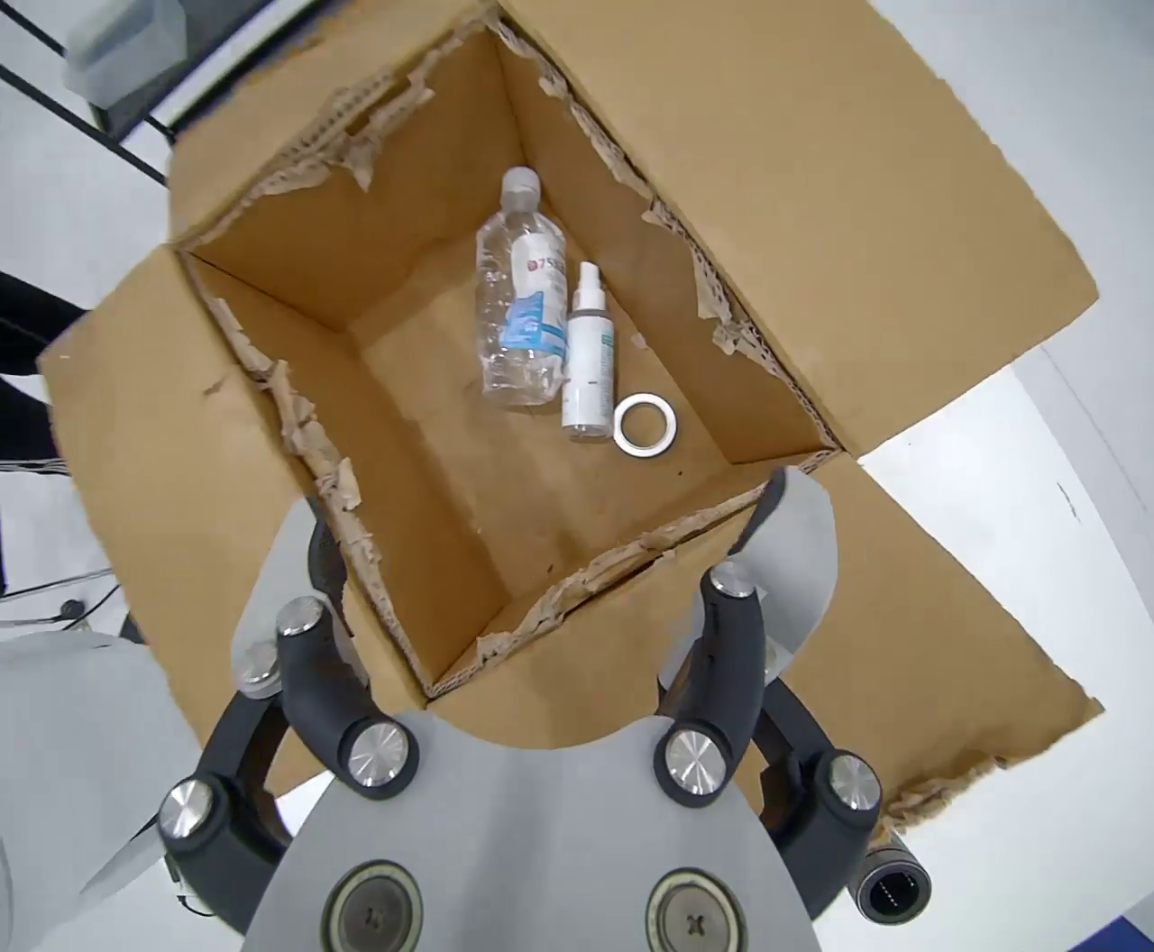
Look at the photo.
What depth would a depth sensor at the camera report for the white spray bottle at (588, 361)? 32.5 cm
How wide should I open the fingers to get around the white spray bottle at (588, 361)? 3.7 cm
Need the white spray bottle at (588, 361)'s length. 14.0 cm
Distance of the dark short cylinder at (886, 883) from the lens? 26.5 cm
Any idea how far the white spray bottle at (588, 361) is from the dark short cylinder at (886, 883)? 42.5 cm
